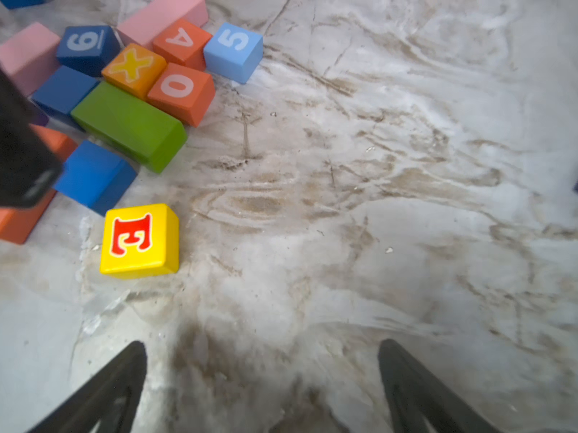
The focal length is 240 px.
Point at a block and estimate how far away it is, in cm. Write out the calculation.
Location: (115, 116)
Edges: (86, 97), (176, 152)
Apparent size = √((176 - 86)² + (152 - 97)²) = 105 px
Actual size ≈ 6.1 cm
Distance from the camera = focal length · actual size / apparent size = 240 · 6.1 / 105 = 13.9 cm
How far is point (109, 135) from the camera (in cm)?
13.5
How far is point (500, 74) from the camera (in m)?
0.170
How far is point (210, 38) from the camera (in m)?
0.163
